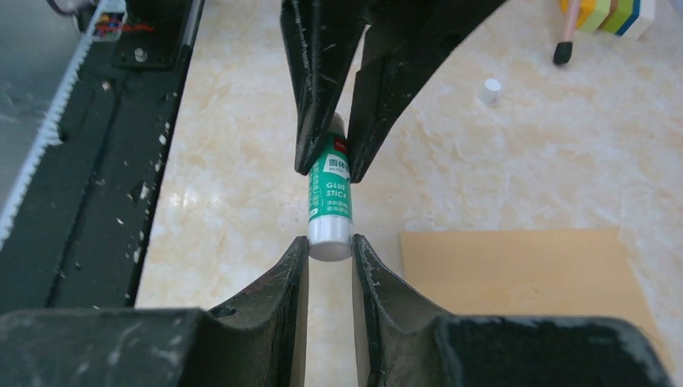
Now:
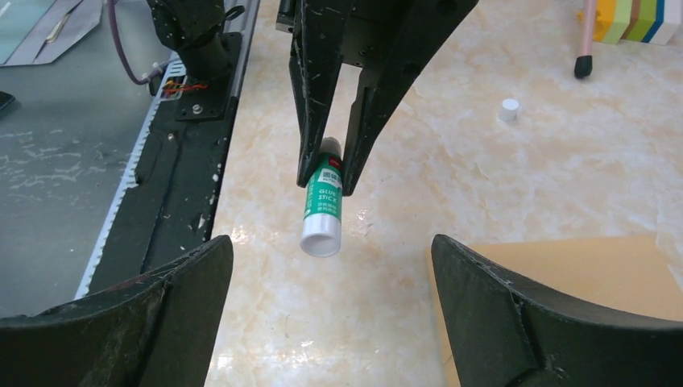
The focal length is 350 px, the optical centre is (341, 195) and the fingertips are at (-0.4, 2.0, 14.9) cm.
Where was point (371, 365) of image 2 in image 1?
[340, 358]
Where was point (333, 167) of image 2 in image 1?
[340, 152]
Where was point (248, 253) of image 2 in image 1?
[201, 230]
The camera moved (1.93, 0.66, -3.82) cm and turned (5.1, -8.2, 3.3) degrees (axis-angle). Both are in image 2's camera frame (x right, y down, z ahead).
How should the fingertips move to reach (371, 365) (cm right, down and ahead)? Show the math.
In image 1: (340, 358)
Lens distortion: small
Without the rotation = (340, 358) rotated by (-5.1, 8.2, -3.3) degrees = (403, 398)
Disparity in y = 398 - 365 = 33 px
Pixels from centre = 398 - 195 = 203 px
Depth = (focal length × move down - pixels from centre × move ahead) / disparity = (350 × 0.66 - 203 × (-3.82)) / 33 = (231 - (-775.46)) / 33 = 1006.46 / 33 = 30.5 cm
Right of the camera = (x - centre x) × depth / focal length = (371 - 341) × 30.5 / 350 = 2.6 cm
Down from the camera = (y - centre y) × depth / focal length = (365 - 195) × 30.5 / 350 = 14.8 cm
Offset = (right, down, depth) - fingertips = (2.6, 14.8, 30.5) - (-0.4, 2.0, 14.9) = (3.0, 12.8, 15.6) cm
Would the fingertips close on that exact spot? no
